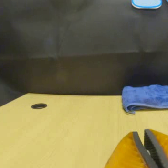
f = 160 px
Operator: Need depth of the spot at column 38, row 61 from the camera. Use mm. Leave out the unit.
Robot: 633
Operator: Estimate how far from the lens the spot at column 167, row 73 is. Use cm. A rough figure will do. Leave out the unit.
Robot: 55
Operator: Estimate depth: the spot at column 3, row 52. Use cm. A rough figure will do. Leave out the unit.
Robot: 64
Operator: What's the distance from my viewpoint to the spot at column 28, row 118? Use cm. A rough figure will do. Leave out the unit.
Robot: 43
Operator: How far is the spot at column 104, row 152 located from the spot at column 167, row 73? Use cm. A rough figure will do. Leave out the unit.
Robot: 46
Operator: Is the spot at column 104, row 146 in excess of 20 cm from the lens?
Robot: Yep.
